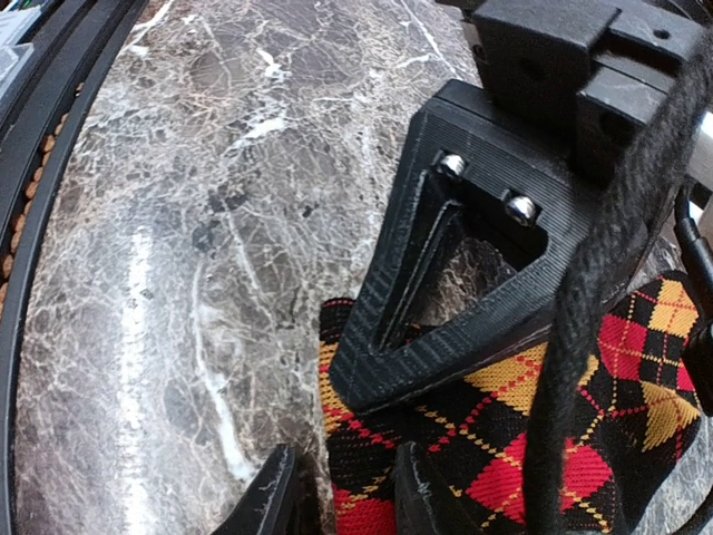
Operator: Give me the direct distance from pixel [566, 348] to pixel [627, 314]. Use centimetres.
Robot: 15.1 centimetres
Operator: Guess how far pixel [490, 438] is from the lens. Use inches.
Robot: 4.1 inches
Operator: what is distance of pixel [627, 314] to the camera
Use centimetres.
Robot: 14.8 centimetres
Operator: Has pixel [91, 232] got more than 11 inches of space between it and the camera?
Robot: No
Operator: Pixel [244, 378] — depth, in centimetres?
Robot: 10.5 centimetres
